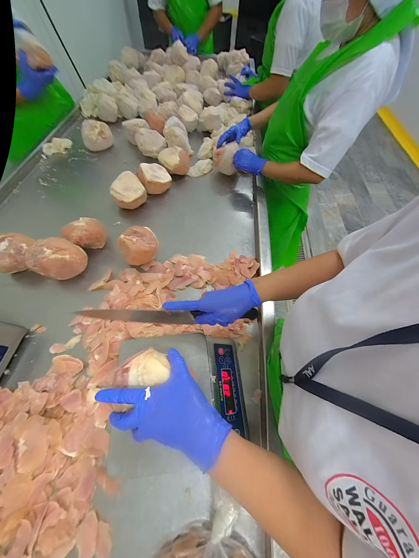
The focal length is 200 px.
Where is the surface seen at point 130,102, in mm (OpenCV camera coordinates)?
(-467, -1042, 1150)

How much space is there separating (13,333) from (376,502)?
28.15 inches

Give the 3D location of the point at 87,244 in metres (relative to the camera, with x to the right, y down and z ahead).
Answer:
(-0.401, -0.112, 0.641)

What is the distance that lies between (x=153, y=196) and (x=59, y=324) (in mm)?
577

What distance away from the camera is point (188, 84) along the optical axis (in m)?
1.379

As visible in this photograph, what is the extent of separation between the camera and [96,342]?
0.503 m

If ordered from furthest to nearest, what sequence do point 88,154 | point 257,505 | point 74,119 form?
1. point 74,119
2. point 88,154
3. point 257,505

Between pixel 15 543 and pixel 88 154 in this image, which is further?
pixel 88 154

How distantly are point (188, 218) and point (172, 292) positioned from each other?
1.071 feet

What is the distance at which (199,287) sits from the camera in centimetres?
60.6

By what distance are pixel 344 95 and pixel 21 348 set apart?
3.489 feet

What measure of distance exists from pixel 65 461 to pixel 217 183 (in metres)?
0.965

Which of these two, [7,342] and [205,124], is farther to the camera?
[205,124]

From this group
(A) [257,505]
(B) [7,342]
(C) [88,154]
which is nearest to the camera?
(A) [257,505]

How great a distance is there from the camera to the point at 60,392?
456 mm

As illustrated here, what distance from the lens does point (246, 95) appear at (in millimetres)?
1186

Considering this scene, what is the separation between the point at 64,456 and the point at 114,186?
78.6 centimetres

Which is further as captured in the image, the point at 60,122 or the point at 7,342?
the point at 60,122

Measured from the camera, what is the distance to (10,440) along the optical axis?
387 millimetres

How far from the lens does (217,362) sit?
43.9cm

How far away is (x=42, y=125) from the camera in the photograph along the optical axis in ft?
3.220

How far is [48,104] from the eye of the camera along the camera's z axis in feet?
3.145

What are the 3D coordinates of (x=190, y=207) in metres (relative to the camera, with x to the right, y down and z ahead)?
(-0.078, -0.295, 0.800)
